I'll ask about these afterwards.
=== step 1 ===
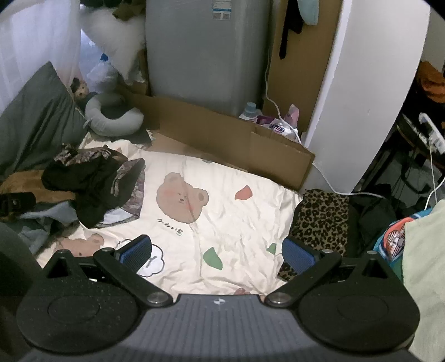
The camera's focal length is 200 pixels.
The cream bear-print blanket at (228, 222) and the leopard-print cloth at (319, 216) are thirty-one centimetres apart.
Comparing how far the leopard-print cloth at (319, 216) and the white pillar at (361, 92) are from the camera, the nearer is the white pillar.
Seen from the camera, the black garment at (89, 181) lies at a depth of sixty-nine centimetres.
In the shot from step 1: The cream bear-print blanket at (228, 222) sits seventy centimetres from the camera.
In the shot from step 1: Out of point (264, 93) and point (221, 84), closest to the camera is point (221, 84).
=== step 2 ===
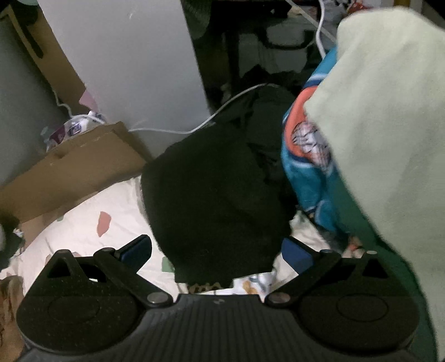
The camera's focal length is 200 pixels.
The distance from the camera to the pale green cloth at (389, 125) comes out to thirteen centimetres.
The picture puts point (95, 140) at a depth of forty-one centimetres.
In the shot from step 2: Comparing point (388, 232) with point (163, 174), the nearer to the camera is point (388, 232).
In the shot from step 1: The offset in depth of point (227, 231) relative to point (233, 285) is twelve centimetres.
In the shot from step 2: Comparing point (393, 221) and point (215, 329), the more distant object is point (393, 221).
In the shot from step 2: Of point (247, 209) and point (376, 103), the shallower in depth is point (376, 103).
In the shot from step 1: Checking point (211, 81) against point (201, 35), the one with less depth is point (201, 35).
